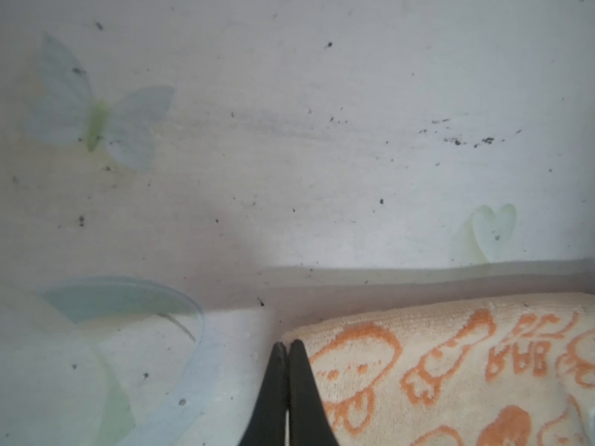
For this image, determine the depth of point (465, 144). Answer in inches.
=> 5.2
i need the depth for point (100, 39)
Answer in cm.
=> 8.0
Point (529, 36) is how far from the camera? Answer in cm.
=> 13.4
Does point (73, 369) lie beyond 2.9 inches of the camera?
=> yes
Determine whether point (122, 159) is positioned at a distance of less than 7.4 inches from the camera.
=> yes
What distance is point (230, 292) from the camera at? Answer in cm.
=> 10.7
